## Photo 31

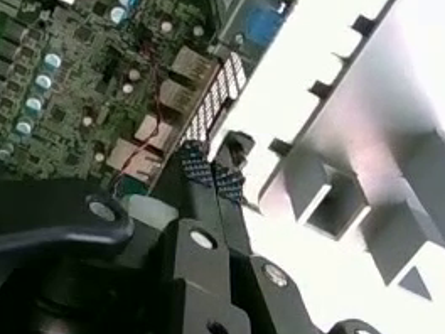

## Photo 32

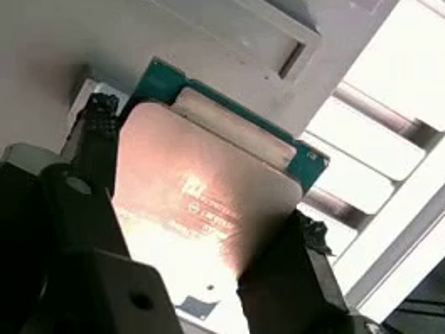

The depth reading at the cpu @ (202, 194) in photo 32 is one hundred fifty-two millimetres.
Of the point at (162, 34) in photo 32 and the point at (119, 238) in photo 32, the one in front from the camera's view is the point at (119, 238) in photo 32.
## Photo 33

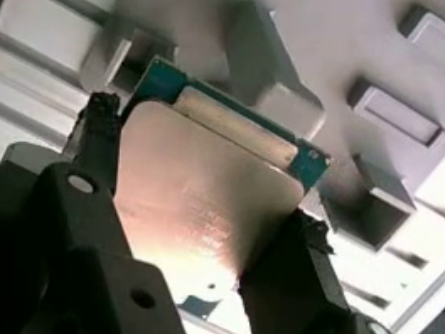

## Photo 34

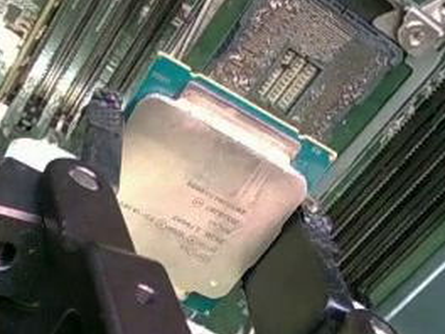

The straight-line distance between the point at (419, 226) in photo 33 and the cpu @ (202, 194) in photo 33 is three hundred thirty-eight millimetres.
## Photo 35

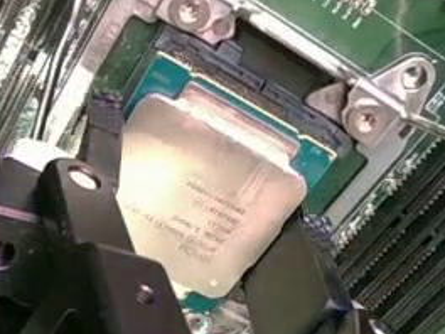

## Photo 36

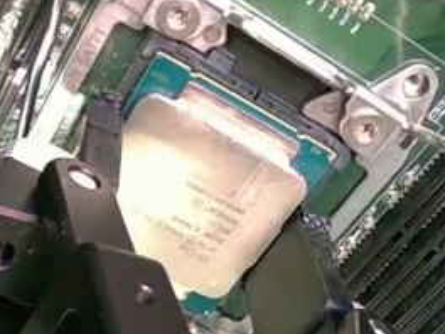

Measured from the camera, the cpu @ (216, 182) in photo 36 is one hundred forty-seven millimetres away.
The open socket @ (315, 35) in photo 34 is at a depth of two hundred twenty-five millimetres.
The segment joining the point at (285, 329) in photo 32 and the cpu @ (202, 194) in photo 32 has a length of thirty-five millimetres.
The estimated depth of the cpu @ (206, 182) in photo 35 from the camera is one hundred forty-six millimetres.
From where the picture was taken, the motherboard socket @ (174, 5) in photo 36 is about one hundred thirty-two millimetres away.
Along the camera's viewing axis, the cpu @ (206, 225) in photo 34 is one hundred fifty millimetres out.
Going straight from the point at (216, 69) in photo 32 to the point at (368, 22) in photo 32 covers fifty millimetres.
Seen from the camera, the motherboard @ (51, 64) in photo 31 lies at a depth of three hundred thirty-six millimetres.
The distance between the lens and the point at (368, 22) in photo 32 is two hundred twenty-four millimetres.
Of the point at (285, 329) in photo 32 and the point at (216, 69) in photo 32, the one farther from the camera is the point at (216, 69) in photo 32.
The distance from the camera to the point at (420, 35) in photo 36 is one hundred forty-five millimetres.
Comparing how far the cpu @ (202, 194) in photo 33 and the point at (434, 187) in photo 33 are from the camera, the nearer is the cpu @ (202, 194) in photo 33.
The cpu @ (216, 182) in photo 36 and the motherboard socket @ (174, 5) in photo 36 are thirty-eight millimetres apart.
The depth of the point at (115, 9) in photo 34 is two hundred sixteen millimetres.
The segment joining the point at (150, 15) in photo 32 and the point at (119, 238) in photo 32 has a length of one hundred thirty-three millimetres.
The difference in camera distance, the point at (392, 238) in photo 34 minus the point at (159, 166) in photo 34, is one hundred eighteen millimetres.
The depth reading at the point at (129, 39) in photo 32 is two hundred twenty-one millimetres.
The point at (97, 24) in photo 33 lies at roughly three hundred eighty-four millimetres from the camera.
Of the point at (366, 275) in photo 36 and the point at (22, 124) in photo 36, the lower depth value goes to the point at (22, 124) in photo 36.
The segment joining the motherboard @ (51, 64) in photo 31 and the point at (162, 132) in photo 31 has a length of sixty-six millimetres.
